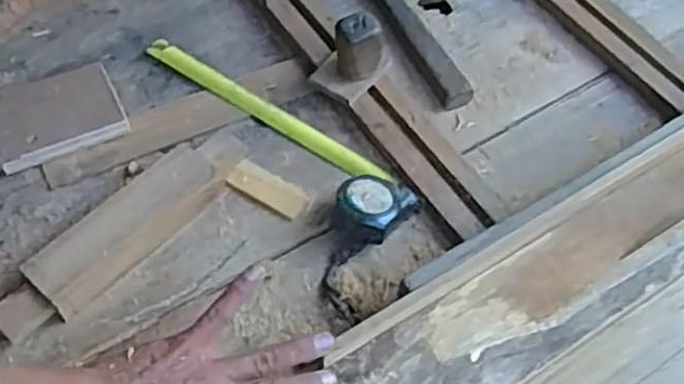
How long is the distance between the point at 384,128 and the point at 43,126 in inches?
12.51

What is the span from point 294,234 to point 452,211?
0.142 meters

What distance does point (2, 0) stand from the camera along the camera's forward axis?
32.90 inches

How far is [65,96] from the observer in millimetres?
730

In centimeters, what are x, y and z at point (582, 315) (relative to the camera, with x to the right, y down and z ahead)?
(19.2, 9.9, 58.9)

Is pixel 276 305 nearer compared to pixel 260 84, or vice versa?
pixel 276 305

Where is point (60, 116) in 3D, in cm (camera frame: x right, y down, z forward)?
(-26.4, -7.2, 71.3)

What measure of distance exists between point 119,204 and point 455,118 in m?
0.328

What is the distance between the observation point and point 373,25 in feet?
2.255

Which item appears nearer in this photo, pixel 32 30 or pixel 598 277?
pixel 598 277

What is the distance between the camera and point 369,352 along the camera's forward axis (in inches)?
22.30

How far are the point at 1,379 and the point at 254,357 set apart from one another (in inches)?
6.16

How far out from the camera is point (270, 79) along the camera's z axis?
76.2 centimetres

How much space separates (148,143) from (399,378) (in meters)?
0.332

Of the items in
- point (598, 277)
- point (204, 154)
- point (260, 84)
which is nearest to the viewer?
point (598, 277)

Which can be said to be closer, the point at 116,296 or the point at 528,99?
the point at 116,296

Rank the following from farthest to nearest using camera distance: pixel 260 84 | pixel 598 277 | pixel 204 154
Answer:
1. pixel 260 84
2. pixel 204 154
3. pixel 598 277

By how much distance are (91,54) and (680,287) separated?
619mm

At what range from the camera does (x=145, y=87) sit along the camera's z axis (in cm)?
76.0

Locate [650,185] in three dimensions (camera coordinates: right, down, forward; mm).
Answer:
(279, -6, 664)

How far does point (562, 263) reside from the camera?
609mm

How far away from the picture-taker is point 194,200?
2.145 ft

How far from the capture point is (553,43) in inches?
31.52
